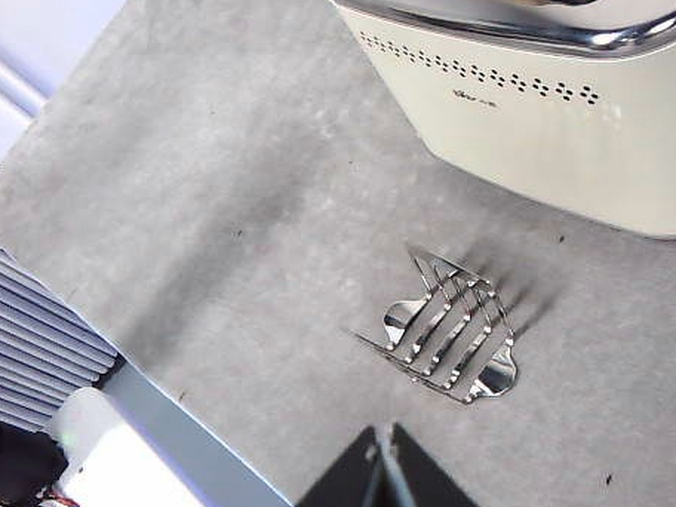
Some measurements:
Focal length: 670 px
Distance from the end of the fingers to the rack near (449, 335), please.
roughly 343 millimeters

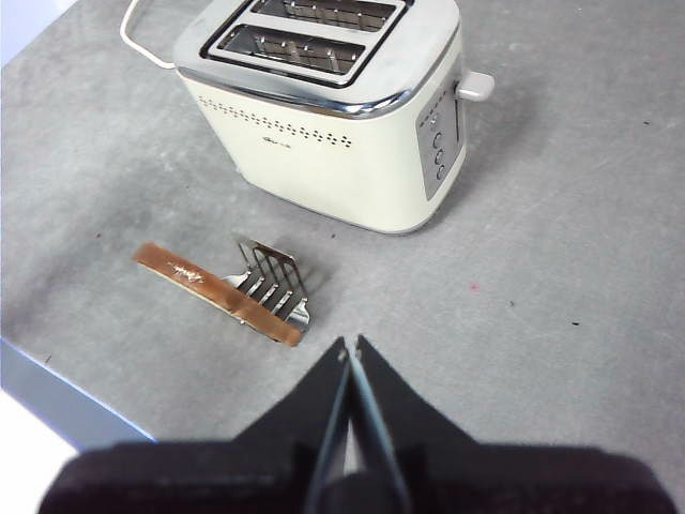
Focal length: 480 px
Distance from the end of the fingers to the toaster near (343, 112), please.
roughly 268 millimeters

